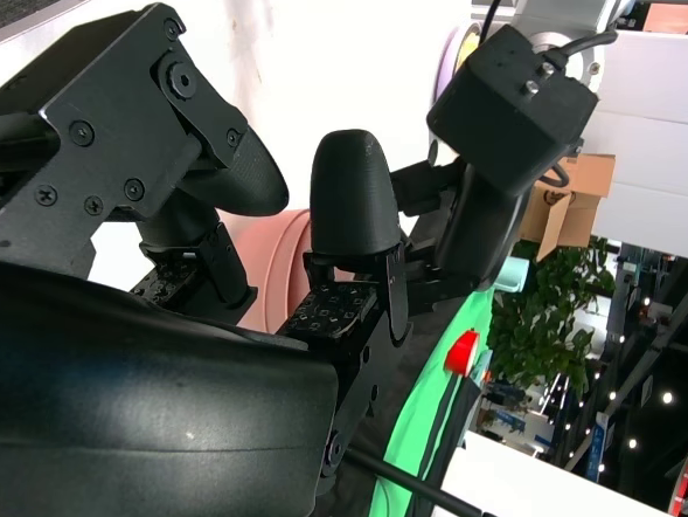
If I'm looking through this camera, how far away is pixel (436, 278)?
approx. 11.2 in

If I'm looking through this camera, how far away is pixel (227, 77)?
approx. 12.4 in

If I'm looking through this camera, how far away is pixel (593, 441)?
approx. 193.0 in

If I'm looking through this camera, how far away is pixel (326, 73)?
approx. 16.8 in

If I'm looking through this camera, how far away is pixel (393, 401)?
approx. 33.8 in

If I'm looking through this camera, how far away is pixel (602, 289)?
approx. 144.9 in

